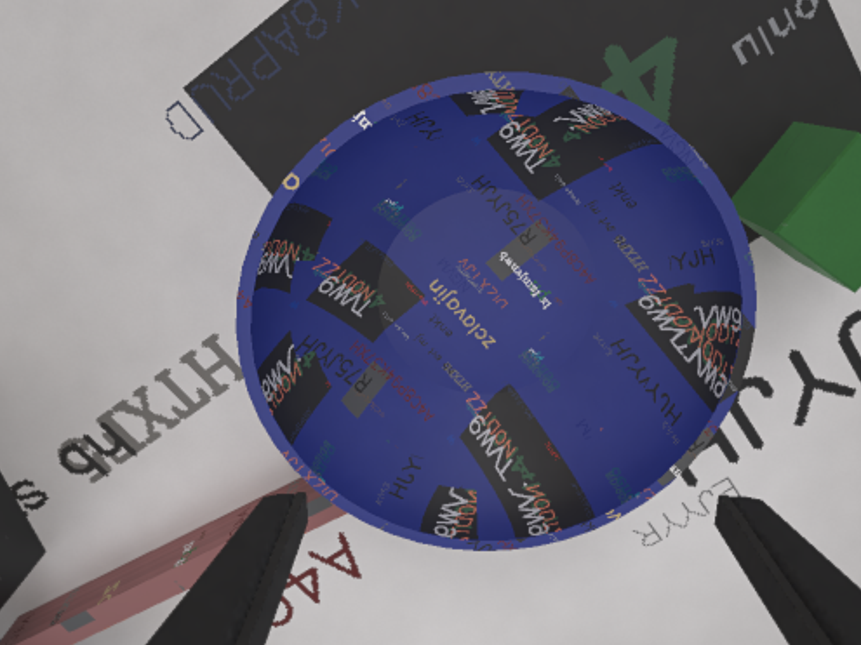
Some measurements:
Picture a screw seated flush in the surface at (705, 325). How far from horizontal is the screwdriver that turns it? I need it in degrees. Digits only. 32
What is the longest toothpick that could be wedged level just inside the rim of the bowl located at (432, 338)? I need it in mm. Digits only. 112
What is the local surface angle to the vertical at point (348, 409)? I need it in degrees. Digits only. 44
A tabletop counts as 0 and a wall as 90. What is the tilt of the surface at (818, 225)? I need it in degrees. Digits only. 0
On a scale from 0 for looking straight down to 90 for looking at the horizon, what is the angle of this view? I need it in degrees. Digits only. 23
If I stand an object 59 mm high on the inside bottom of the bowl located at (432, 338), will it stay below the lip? nope
